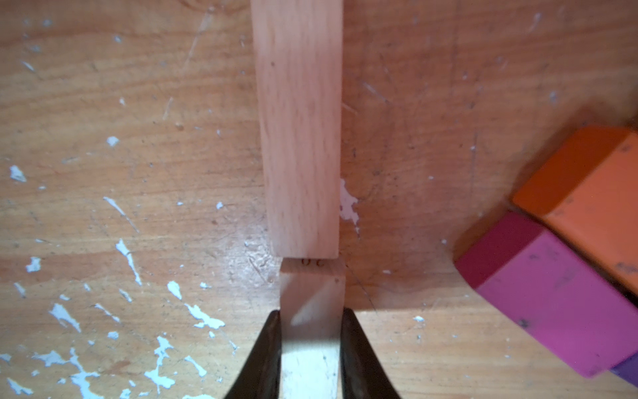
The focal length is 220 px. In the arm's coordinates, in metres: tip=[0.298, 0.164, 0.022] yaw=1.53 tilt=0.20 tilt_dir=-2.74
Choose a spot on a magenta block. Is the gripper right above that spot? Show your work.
Magenta block: at (523, 270)
Going straight down, the gripper lands at: (314, 322)
Gap right in the picture: about 0.071 m
Gap up in the picture: about 0.031 m
Picture right, in the arm's axes = (cos(yaw), sin(yaw)) = (cos(1.53), sin(1.53)) = (0.041, 0.999)
Picture up, in the arm's axes = (-sin(yaw), cos(yaw)) = (-0.999, 0.041)
Move = gap right * picture right + gap up * picture up = 0.071 * (0.041, 0.999) + 0.031 * (-0.999, 0.041) = (-0.028, 0.072) m
New position = tip + move = (0.298, 0.164) + (-0.028, 0.072) = (0.270, 0.236) m
Length of the move = sqrt((-0.028)^2 + 0.072^2) = 0.077 m
Lined up (within 0.02 m)? 0.077 >= 0.02, so no
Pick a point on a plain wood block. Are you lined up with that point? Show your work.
Plain wood block: at (297, 28)
Going straight down, the gripper lands at: (314, 322)
Gap right in the picture: about -0.004 m
Gap up in the picture: about 0.098 m
Picture right, in the arm's axes = (cos(yaw), sin(yaw)) = (cos(1.53), sin(1.53)) = (0.041, 0.999)
Picture up, in the arm's axes = (-sin(yaw), cos(yaw)) = (-0.999, 0.041)
Move = gap right * picture right + gap up * picture up = -0.004 * (0.041, 0.999) + 0.098 * (-0.999, 0.041) = (-0.098, 0.000) m
New position = tip + move = (0.298, 0.164) + (-0.098, 0.000) = (0.200, 0.164) m
Length of the move = sqrt((-0.098)^2 + 0.000^2) = 0.098 m
Lined up (within 0.02 m)? 0.098 >= 0.02, so no
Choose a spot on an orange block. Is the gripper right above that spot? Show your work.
Orange block: at (563, 193)
Going straight down, the gripper lands at: (314, 322)
Gap right in the picture: about 0.076 m
Gap up in the picture: about 0.057 m
Picture right, in the arm's axes = (cos(yaw), sin(yaw)) = (cos(1.53), sin(1.53)) = (0.041, 0.999)
Picture up, in the arm's axes = (-sin(yaw), cos(yaw)) = (-0.999, 0.041)
Move = gap right * picture right + gap up * picture up = 0.076 * (0.041, 0.999) + 0.057 * (-0.999, 0.041) = (-0.054, 0.078) m
New position = tip + move = (0.298, 0.164) + (-0.054, 0.078) = (0.244, 0.242) m
Length of the move = sqrt((-0.054)^2 + 0.078^2) = 0.095 m
Lined up (within 0.02 m)? 0.095 >= 0.02, so no
